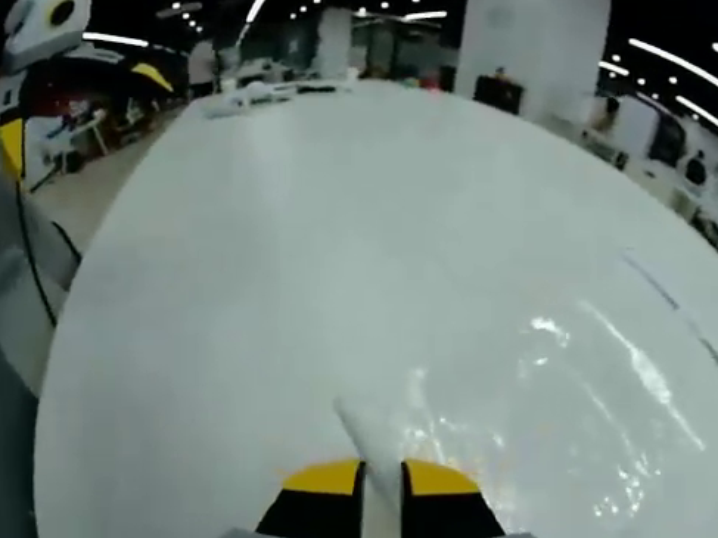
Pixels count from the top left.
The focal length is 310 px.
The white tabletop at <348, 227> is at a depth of 26.5 centimetres.
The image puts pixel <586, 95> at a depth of 164.2 centimetres.
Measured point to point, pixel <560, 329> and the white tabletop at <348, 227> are 18.7 centimetres apart.
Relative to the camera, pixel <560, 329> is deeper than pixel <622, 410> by 5.4 centimetres.
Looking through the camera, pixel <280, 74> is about 420.9 centimetres away.
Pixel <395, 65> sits 460.0 centimetres from the camera.
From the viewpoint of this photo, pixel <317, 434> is 12.9 centimetres away.
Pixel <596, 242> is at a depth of 28.9 centimetres.
